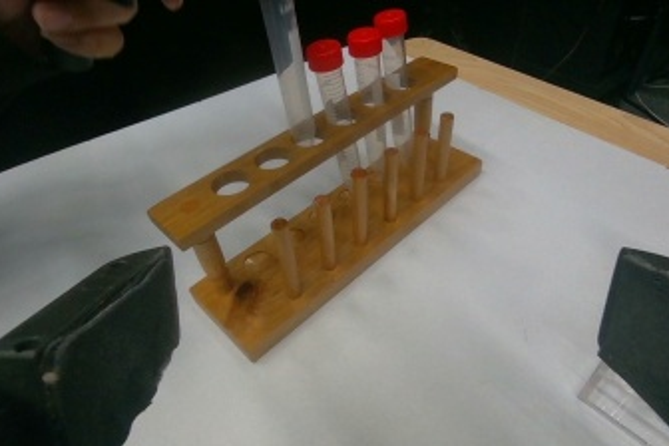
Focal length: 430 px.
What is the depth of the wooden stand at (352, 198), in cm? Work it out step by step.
Physical size: about 20.6 cm
Opposite edges: (192, 289), (448, 144)
Size in pixels = sqrt((448 - 192)^2 + (289 - 144)^2) = 294 px
Distance = focal length * physical size / size in pixels = 430 * 20.6 / 294 = 30.1 cm
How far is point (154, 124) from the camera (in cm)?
47.6
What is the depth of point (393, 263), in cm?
30.4
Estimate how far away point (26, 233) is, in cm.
35.5
